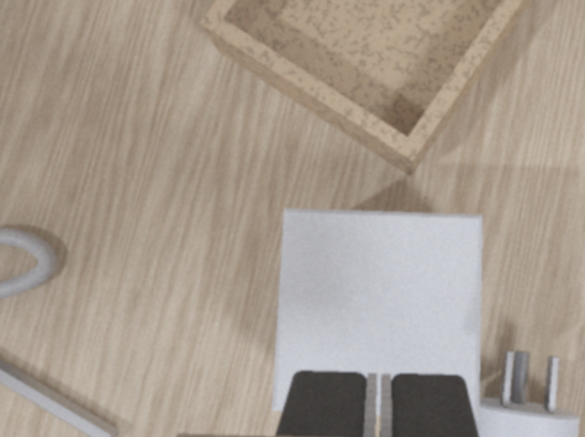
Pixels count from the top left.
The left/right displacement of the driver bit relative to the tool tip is 10.7 cm to the left.
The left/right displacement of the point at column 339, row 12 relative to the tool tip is 1.5 cm to the left.
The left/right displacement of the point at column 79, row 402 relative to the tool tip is 9.6 cm to the left.
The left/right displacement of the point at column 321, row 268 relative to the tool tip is 1.5 cm to the left.
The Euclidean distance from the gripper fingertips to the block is 4.8 cm.
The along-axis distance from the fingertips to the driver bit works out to 7.8 cm.
